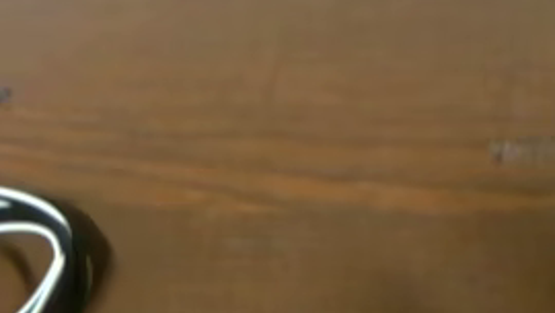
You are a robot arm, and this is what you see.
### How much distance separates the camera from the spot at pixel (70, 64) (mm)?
440

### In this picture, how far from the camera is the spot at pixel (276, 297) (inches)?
11.6

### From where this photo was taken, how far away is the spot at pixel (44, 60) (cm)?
44.6

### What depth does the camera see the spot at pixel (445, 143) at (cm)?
33.8

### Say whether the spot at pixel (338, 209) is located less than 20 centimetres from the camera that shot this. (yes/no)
no

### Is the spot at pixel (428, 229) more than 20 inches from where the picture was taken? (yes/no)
no

